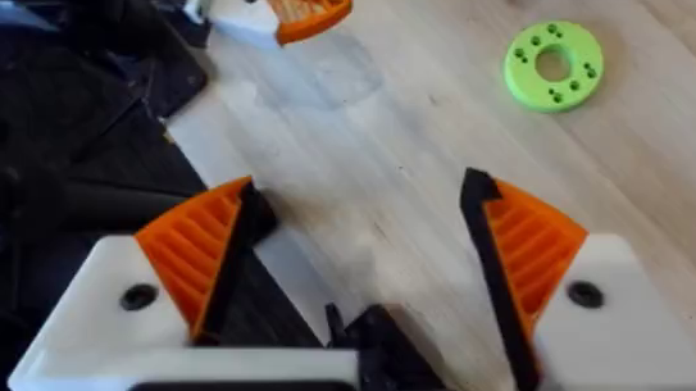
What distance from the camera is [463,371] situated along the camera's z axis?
455 millimetres

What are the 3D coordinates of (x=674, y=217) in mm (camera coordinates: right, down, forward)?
(308, 20, 441)

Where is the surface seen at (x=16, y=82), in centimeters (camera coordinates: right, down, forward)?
(-109.7, -37.3, 153.4)

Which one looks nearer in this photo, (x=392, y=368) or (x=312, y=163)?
(x=392, y=368)

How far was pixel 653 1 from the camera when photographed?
1.529 ft

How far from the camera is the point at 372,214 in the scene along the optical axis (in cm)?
48.3

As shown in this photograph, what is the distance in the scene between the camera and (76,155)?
4.810ft

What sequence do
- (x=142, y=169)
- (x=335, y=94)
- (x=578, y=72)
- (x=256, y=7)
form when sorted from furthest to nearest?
(x=142, y=169) → (x=335, y=94) → (x=578, y=72) → (x=256, y=7)

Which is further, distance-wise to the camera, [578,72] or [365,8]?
[365,8]

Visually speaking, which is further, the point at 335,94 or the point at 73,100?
the point at 73,100

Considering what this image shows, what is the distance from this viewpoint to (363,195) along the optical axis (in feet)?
1.596

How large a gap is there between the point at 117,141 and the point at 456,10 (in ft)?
4.199

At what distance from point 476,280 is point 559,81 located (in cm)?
21.7

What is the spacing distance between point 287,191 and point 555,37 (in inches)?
12.26

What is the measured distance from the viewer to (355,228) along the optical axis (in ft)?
1.587

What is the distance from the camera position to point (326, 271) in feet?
1.585

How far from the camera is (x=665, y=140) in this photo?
0.450 meters

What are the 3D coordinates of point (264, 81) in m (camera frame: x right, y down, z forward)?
(-0.093, -0.127, 0.517)

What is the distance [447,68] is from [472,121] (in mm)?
62

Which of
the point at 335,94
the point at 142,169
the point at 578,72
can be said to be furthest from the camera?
the point at 142,169

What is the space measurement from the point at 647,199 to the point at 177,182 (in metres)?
1.268

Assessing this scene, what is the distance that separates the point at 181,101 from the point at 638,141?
477 millimetres

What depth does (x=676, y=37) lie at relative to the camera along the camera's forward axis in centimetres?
45.9
